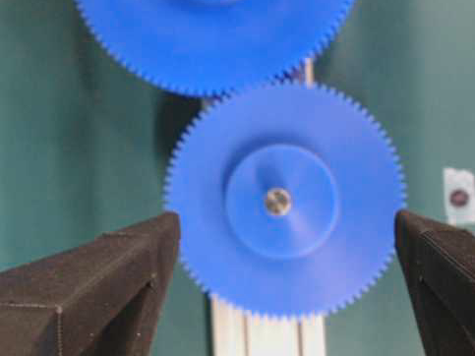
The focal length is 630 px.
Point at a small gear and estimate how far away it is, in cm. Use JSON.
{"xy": [284, 200], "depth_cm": 29.0}
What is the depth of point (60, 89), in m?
0.379
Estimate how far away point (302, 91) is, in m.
0.315
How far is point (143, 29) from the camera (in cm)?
32.4
